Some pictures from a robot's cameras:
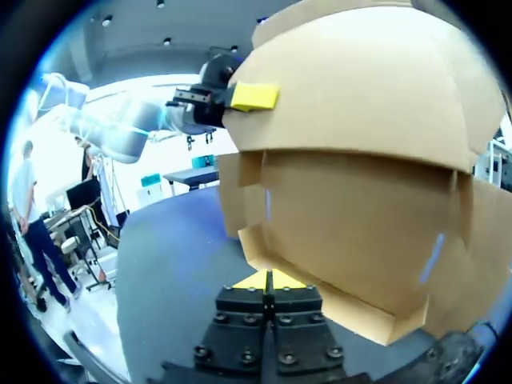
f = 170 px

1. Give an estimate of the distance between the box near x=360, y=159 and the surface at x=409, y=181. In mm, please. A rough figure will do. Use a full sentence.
Between the box near x=360, y=159 and the surface at x=409, y=181, the distance is 42 millimetres.
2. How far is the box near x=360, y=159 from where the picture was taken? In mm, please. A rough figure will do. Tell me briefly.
The depth of the box near x=360, y=159 is 111 millimetres.
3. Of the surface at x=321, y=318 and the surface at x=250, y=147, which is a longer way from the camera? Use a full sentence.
Of the surface at x=321, y=318 and the surface at x=250, y=147, the more remote from the camera is the surface at x=250, y=147.
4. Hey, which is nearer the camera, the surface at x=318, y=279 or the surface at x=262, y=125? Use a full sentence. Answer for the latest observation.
The nearer to the camera, of the surface at x=318, y=279 and the surface at x=262, y=125, is the surface at x=262, y=125.
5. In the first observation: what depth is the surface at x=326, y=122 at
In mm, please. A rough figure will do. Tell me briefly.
The depth of the surface at x=326, y=122 is 92 millimetres.
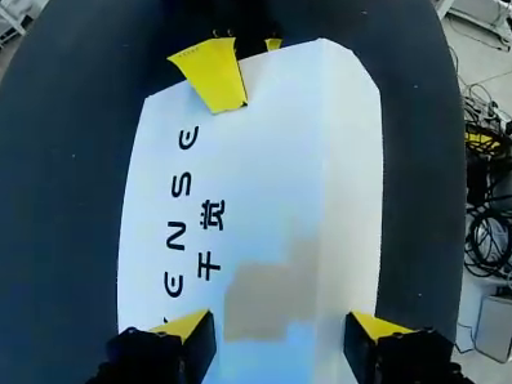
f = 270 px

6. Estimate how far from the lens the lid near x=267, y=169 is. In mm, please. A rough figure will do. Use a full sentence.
From the viewpoint of this photo, the lid near x=267, y=169 is 118 millimetres away.
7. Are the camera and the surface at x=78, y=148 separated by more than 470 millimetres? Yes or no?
No.
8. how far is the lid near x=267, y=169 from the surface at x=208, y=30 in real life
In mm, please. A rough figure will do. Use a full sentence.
The direct distance between the surface at x=208, y=30 and the lid near x=267, y=169 works out to 207 millimetres.
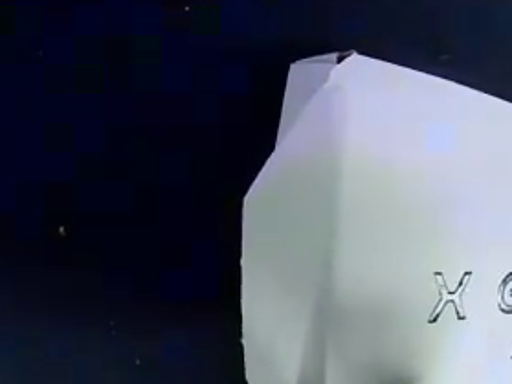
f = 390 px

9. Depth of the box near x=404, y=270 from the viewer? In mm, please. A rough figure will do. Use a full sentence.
Seen from the camera, the box near x=404, y=270 lies at a depth of 95 millimetres.
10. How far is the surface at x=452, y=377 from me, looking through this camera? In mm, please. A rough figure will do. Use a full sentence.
The image puts the surface at x=452, y=377 at a depth of 101 millimetres.
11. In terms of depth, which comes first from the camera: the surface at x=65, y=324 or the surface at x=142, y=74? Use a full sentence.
Of the surface at x=65, y=324 and the surface at x=142, y=74, the one in front from the camera's view is the surface at x=142, y=74.
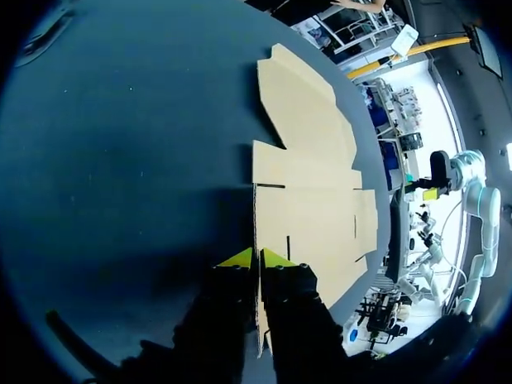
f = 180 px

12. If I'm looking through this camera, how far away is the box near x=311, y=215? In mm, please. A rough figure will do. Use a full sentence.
Seen from the camera, the box near x=311, y=215 lies at a depth of 181 millimetres.
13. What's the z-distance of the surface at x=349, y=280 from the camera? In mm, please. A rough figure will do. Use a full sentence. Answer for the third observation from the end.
The range from the camera to the surface at x=349, y=280 is 107 millimetres.
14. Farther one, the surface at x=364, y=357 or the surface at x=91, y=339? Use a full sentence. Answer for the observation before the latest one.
From the camera's viewpoint, the farther of the surface at x=364, y=357 and the surface at x=91, y=339 is the surface at x=91, y=339.
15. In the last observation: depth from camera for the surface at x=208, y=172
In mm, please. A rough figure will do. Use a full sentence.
Measured from the camera, the surface at x=208, y=172 is 124 millimetres away.
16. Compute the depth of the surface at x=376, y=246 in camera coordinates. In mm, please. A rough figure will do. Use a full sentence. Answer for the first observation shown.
Along the camera's viewing axis, the surface at x=376, y=246 is 112 millimetres out.
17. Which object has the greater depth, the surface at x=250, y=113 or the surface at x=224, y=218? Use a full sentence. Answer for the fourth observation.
For the surface at x=250, y=113 versus the surface at x=224, y=218, the deeper object is the surface at x=250, y=113.
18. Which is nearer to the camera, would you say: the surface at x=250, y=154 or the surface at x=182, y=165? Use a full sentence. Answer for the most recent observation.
Between the surface at x=250, y=154 and the surface at x=182, y=165, the lens is nearest to the surface at x=182, y=165.
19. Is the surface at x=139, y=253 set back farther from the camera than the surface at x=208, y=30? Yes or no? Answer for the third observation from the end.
No.
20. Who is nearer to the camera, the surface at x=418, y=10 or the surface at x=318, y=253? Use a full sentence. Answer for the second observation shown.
Of the surface at x=418, y=10 and the surface at x=318, y=253, the camera is closer to the surface at x=318, y=253.
